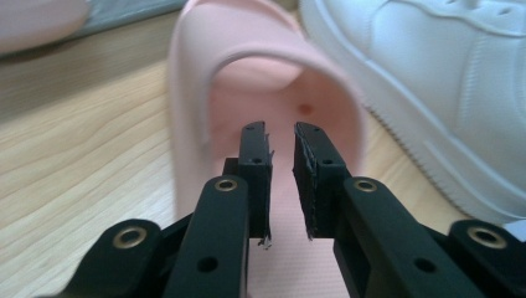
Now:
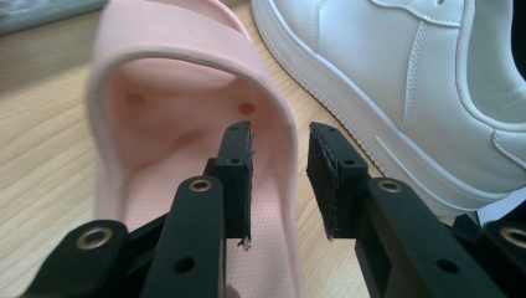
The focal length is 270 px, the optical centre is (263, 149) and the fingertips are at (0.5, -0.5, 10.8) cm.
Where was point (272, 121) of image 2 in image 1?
[334, 121]
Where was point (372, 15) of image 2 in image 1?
[428, 24]
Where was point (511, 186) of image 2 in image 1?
out of view
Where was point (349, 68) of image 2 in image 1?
[400, 75]
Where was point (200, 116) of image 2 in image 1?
[260, 115]
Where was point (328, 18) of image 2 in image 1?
[381, 26]
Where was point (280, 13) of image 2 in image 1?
[332, 20]
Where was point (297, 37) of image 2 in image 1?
[347, 44]
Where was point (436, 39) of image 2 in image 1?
[497, 48]
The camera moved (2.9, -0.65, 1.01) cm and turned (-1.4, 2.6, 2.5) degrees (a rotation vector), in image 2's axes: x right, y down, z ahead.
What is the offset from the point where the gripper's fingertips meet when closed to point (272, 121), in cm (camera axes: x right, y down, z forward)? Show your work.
Same point in image 1: (334, 121)
Lens distortion: small
Without the rotation = (334, 121) rotated by (1.4, -2.6, -2.5) degrees = (320, 112)
Disparity in x = 320 − 272 = 48 px
Pixels from centre = 320 − 263 = 57 px
Depth = (focal length × move right − pixels from centre × move ahead) ÷ disparity = (270 × 2.9 − 57 × 1.01) ÷ 48 = (783 − 57.57) ÷ 48 = 725.43 ÷ 48 = 15.1 cm
Right of the camera = (x − centre x) × depth ÷ focal length = (272 − 263) × 15.1 ÷ 270 = 0.5 cm
Down from the camera = (y − centre y) × depth ÷ focal length = (121 − 149) × 15.1 ÷ 270 = -1.6 cm
Offset = (right, down, depth) − fingertips = (0.5, -1.6, 15.1) − (0.5, -0.5, 10.8) = (0.0, -1.1, 4.3) cm
Would the fingertips close on that exact spot? no
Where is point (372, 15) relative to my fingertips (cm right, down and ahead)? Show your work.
Same point in image 1: (428, 24)
Lens distortion: small
Without the rotation = (428, 24) rotated by (1.4, -2.6, -2.5) degrees = (408, 12)
Disparity in x = 408 − 372 = 36 px
Pixels from centre = 408 − 263 = 145 px
Depth = (focal length × move right − pixels from centre × move ahead) ÷ disparity = (270 × 2.9 − 145 × 1.01) ÷ 36 = (783 − 146.45) ÷ 36 = 636.55 ÷ 36 = 17.7 cm
Right of the camera ≈ 7.3 cm
Down from the camera ≈ -8.8 cm
Offset = (right, down, depth) − fingertips = (7.3, -8.8, 17.7) − (0.5, -0.5, 10.8) = (6.8, -8.3, 6.9) cm
Would the fingertips close on that exact spot? no
